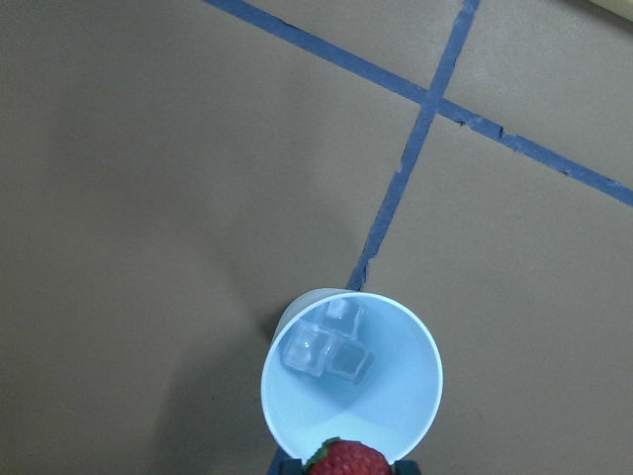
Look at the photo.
(1) Tell me the distance from the viewpoint to the cup at column 397, row 397.
[1] 43.1cm [2] 22.7cm
Solution: 2
(2) Tell me the distance from the viewpoint to the spot at pixel column 379, row 237.
[1] 47.0cm [2] 27.5cm
Solution: 2
(3) Tell me the distance from the viewpoint to the spot at pixel column 219, row 70.
[1] 7.3cm [2] 25.8cm [3] 17.0cm [4] 11.2cm
Solution: 2
(4) Tell me the distance from the viewpoint to the spot at pixel column 443, row 226.
[1] 19.6cm [2] 28.0cm
Solution: 2
(5) Tell me the distance from the viewpoint to the spot at pixel column 345, row 152.
[1] 40.1cm [2] 27.0cm [3] 12.3cm [4] 18.2cm
Solution: 2
(6) Tell me the distance from the viewpoint to the spot at pixel column 142, row 435.
[1] 12.7cm [2] 26.1cm
Solution: 2
